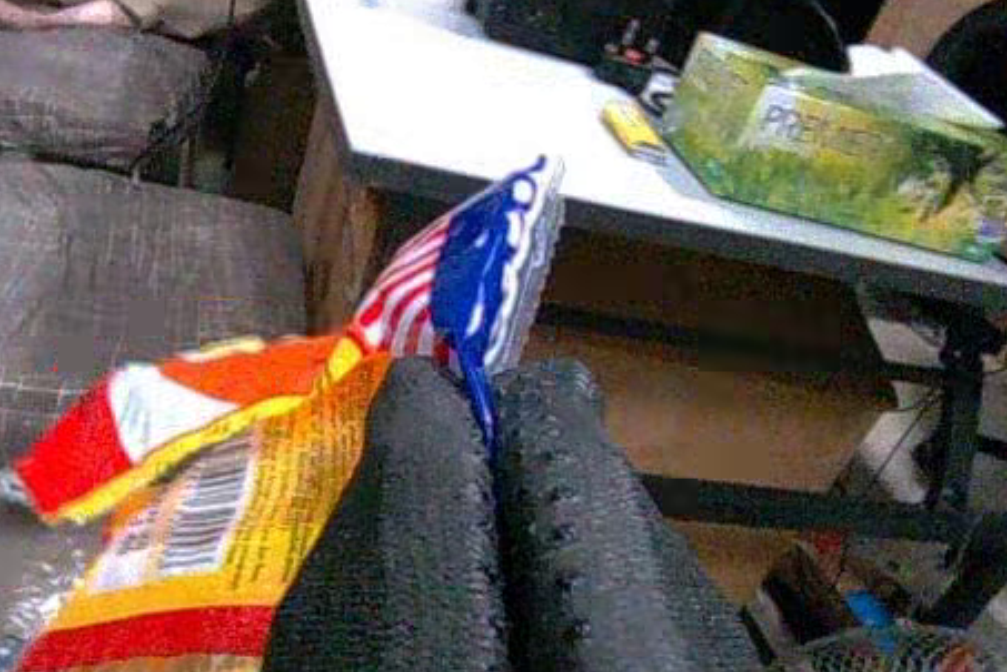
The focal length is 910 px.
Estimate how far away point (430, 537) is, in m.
0.06
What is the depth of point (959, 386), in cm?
76.9
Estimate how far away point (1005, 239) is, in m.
0.57
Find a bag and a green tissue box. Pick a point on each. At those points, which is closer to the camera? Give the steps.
Bag: at (181, 601), depth ~ 12.3 cm
Green tissue box: at (839, 136), depth ~ 49.9 cm
Comparison: 12.3 < 49.9
Answer: bag
